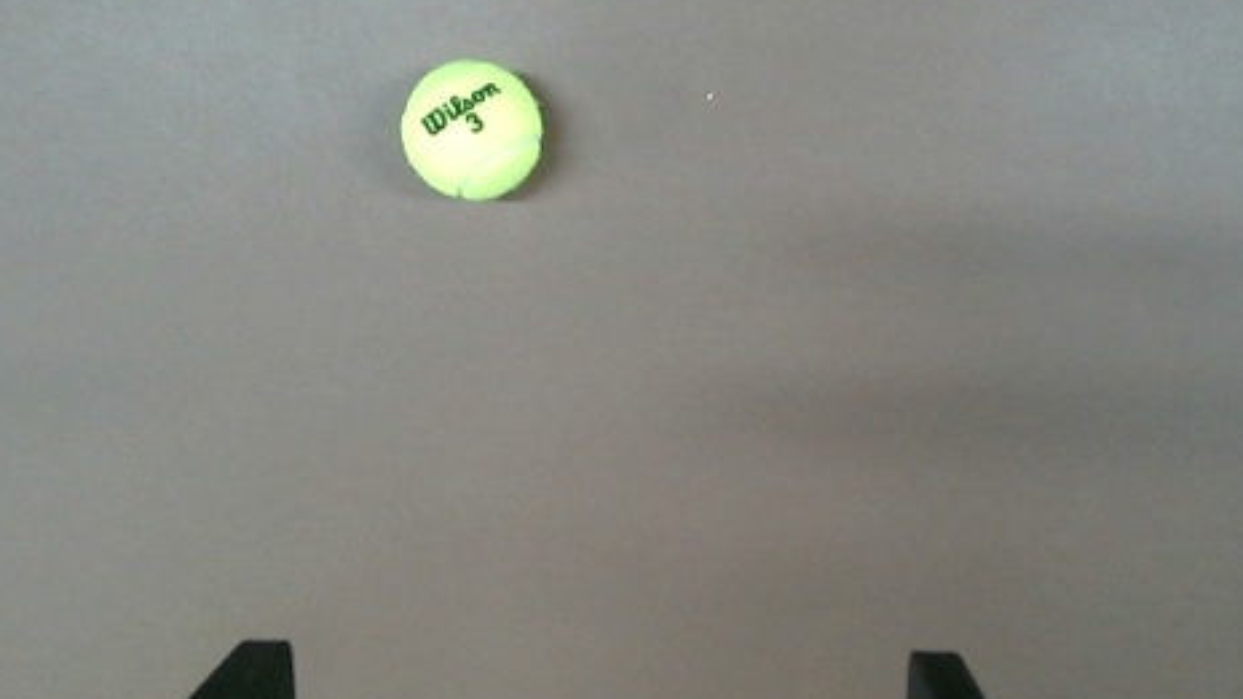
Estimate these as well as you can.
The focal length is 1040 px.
Prompt: Quick one: is the tennis ball located at (x=472, y=119) under 200 mm wide? Return JSON.
Response: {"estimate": true}

Prompt: How far off is the tennis ball located at (x=472, y=119) from whoever took this picture? (Unit: mm) Return JSON.
Response: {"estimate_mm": 493}

